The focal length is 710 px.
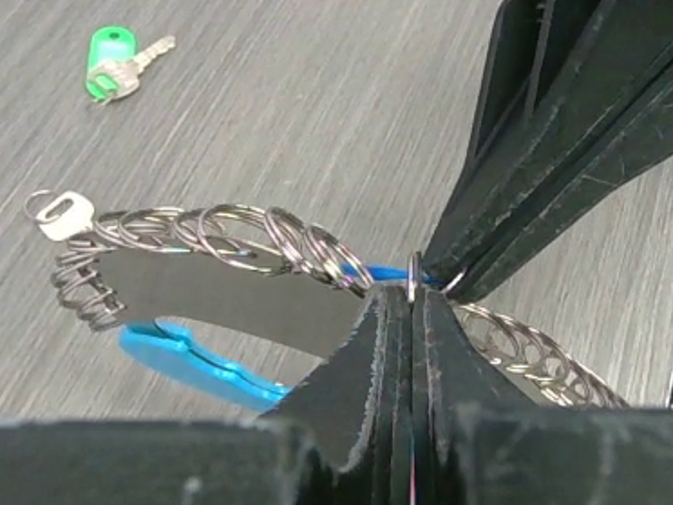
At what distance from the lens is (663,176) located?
379 millimetres

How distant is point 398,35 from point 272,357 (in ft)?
0.672

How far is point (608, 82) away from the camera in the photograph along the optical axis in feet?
0.419

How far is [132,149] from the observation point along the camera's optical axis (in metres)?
0.375

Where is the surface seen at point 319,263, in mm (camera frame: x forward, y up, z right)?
(166, -2, -4)

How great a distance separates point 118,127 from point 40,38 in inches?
2.96

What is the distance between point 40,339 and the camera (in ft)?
1.089

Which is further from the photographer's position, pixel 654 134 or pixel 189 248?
pixel 189 248

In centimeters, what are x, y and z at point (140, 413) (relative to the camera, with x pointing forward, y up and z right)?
(31.9, -6.8, -8.3)

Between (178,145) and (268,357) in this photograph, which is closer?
(268,357)

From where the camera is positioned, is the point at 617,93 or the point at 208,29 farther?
the point at 208,29

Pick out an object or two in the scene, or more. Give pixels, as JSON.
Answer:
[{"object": "light-blue strip", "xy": [199, 361]}, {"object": "keyring", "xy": [234, 241]}]

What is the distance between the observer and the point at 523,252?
0.147 m

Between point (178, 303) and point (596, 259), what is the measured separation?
0.240 m

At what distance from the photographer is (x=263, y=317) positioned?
18.5 centimetres

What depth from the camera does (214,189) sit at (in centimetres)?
36.6

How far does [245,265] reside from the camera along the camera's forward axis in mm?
170

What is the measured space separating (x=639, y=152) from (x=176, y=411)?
0.242 m
